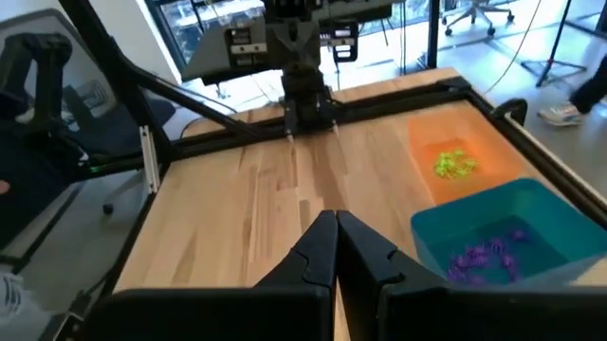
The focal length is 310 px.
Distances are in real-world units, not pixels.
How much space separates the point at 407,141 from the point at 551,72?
2432mm

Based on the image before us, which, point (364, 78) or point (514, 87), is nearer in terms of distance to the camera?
point (514, 87)

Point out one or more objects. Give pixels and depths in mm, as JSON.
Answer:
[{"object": "yellow-green trinkets", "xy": [455, 163], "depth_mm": 555}, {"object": "purple trinkets", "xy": [471, 255], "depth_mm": 413}]

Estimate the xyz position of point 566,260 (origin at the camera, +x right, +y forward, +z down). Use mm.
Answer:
(325, 385, 114)

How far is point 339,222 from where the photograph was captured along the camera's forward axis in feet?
0.31

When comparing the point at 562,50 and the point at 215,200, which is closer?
the point at 215,200

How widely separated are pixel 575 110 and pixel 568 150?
17.18 inches

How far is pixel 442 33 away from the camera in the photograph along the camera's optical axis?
127.58 inches

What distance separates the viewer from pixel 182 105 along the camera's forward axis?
2.188 ft

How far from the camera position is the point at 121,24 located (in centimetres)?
310.1

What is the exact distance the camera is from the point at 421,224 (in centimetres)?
41.9

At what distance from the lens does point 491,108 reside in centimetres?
63.7

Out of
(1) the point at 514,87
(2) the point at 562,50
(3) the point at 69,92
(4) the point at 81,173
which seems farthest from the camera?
(2) the point at 562,50

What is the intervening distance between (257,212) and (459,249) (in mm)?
338

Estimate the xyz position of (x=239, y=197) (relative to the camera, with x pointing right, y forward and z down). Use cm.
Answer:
(-13.9, 61.1, 5.4)

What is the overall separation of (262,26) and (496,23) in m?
3.63

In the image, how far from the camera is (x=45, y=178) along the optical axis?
2218 millimetres

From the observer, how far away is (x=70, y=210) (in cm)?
219.3
